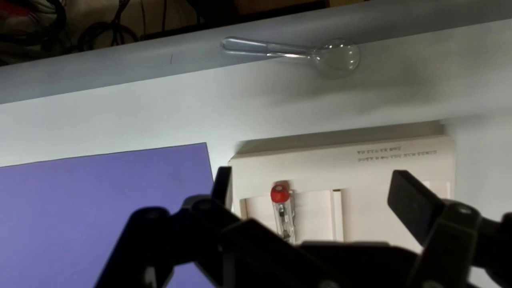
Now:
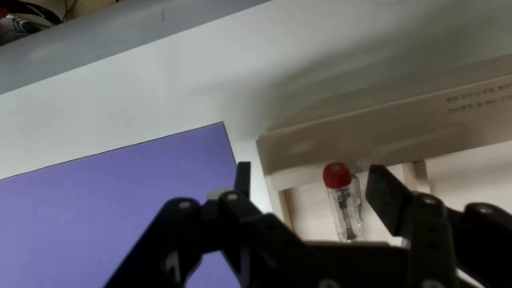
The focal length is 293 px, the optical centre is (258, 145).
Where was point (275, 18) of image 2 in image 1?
[252, 76]
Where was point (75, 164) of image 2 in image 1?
[85, 159]
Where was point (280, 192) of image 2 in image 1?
[241, 200]
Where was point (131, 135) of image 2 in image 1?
[133, 143]
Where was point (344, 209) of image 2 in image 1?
[282, 217]
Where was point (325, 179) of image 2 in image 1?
[272, 195]
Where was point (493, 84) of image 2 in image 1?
[387, 146]
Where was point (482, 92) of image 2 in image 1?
[380, 151]
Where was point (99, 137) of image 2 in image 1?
[107, 141]
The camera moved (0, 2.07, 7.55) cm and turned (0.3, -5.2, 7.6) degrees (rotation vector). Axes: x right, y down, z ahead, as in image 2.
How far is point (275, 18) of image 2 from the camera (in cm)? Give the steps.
In image 1: (252, 76)
Lens distortion: small
Corrected for the turn = (252, 76) rotated by (-0.3, 5.2, -7.6) degrees = (270, 77)
Disparity in y = 77 - 18 = 59 px
Pixels from centre = 77 - 145 = -68 px
Depth = (focal length * move down - pixels from centre * move ahead) / disparity = (293 * 2.07 - (-68) * 7.55) / 59 = (606.51 - (-513.4)) / 59 = 1119.91 / 59 = 19.0 cm
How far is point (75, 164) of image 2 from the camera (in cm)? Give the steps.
In image 1: (85, 159)
Lens distortion: small
Corrected for the turn = (85, 159) rotated by (-0.3, 5.2, -7.6) degrees = (122, 180)
Disparity in x = 122 - 75 = 47 px
Pixels from centre = 122 - 258 = -136 px
Depth = (focal length * move right - pixels from centre * move ahead) / disparity = (293 * 0 - (-136) * 7.55) / 47 = (0 - (-1026.8)) / 47 = 1026.8 / 47 = 21.8 cm
